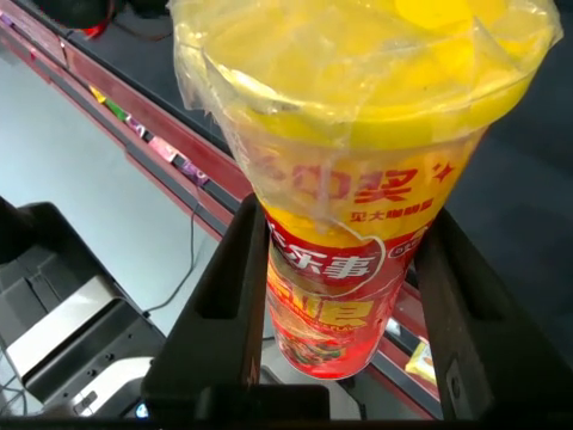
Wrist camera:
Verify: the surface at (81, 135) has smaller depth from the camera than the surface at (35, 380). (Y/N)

N.

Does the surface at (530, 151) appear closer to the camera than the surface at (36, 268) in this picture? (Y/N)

Y.

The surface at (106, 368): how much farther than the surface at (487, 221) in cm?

Around 20.0 cm.

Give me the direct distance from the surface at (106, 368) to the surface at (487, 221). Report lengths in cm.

Around 45.2 cm.

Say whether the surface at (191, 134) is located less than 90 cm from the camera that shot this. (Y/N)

Y.

